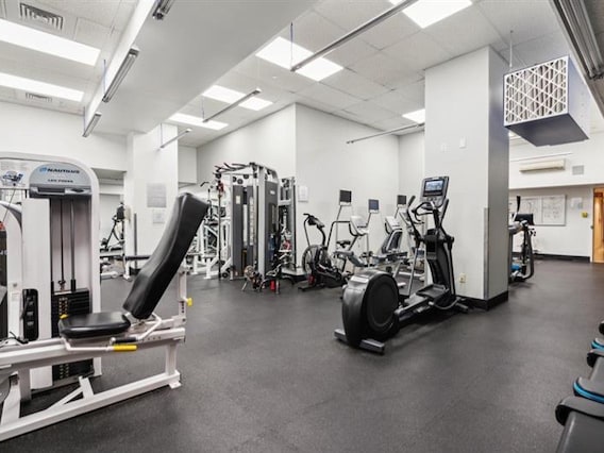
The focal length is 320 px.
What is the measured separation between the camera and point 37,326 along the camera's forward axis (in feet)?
7.36

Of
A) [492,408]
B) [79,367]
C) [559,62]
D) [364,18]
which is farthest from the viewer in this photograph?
[364,18]

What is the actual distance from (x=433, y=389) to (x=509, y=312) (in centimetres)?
270

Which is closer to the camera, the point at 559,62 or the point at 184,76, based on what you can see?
the point at 559,62

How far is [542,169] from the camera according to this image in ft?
31.7

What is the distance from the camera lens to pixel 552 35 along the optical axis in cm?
405

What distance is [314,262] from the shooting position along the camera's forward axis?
5995 millimetres

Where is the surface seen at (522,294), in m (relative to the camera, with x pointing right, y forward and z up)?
(3.76, 5.28, -1.15)

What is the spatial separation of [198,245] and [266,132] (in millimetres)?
3440

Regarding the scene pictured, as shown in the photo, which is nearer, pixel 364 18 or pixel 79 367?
pixel 79 367

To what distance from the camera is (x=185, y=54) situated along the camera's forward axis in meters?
3.96

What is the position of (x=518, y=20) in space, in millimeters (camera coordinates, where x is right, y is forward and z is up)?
(2661, 3815, 2525)

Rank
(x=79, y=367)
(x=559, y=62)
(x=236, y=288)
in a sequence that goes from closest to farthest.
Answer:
1. (x=79, y=367)
2. (x=559, y=62)
3. (x=236, y=288)

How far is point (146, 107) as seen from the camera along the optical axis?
579 cm

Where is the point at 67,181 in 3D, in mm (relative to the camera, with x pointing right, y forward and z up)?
(-1705, 2403, 329)

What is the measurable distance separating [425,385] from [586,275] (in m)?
7.05

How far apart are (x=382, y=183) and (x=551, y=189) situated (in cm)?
597

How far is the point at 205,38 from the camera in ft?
11.8

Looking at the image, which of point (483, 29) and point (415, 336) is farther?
point (483, 29)

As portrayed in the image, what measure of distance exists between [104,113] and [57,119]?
2.09 m

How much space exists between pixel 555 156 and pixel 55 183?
11988mm

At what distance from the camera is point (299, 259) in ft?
23.0

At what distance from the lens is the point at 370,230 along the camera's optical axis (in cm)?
855
